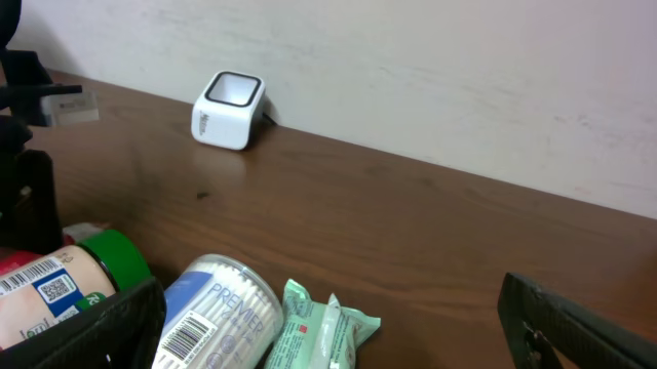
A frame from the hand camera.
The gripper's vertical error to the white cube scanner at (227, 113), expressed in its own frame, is 0.04 m down.
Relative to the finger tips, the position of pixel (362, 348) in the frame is lower.
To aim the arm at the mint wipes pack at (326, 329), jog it 0.00 m to the right and 0.12 m down.
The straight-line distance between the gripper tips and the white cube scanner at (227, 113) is 0.44 m.
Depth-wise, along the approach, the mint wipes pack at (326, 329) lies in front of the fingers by 0.10 m.
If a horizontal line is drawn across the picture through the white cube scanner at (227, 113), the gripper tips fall below it.
